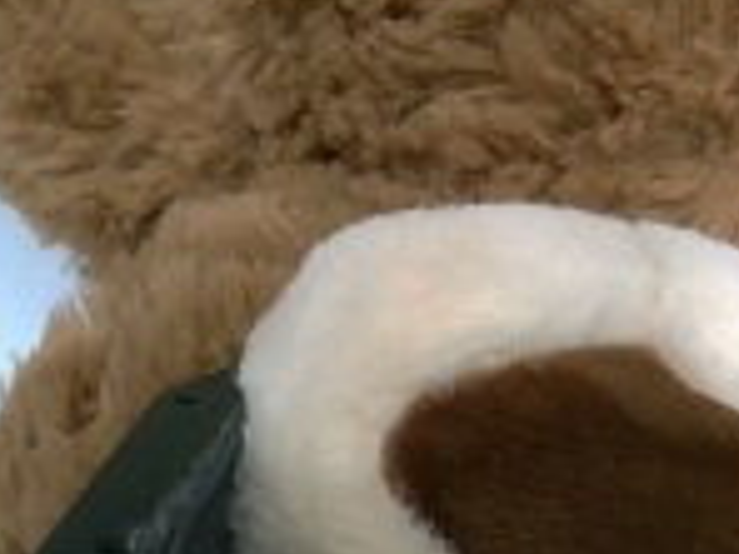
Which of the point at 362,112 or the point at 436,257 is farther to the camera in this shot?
the point at 362,112

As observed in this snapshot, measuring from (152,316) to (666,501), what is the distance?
0.06 meters

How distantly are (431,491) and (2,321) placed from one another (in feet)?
0.49

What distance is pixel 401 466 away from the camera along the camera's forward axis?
0.277 ft

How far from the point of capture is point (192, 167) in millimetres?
145

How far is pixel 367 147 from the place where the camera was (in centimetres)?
13.3

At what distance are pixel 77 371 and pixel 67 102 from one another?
0.05 meters

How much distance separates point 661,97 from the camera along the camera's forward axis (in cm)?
12.7

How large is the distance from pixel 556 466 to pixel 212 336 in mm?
40

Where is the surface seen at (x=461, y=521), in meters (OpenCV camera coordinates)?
(0.007, 0.019, 0.082)

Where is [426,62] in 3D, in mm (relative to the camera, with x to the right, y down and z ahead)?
(7, -25, 132)

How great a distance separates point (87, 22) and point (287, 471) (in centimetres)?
8.0

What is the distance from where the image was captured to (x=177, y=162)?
0.15m

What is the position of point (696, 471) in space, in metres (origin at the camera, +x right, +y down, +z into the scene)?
(0.025, 0.015, 0.081)

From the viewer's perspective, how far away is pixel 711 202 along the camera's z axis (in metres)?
0.12

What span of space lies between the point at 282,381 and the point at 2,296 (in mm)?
138

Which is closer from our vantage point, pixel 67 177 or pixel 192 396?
pixel 192 396

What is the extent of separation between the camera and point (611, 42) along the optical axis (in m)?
0.13

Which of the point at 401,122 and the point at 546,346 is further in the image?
the point at 401,122

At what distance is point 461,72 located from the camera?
13.2 centimetres

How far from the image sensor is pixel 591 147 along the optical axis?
0.419ft
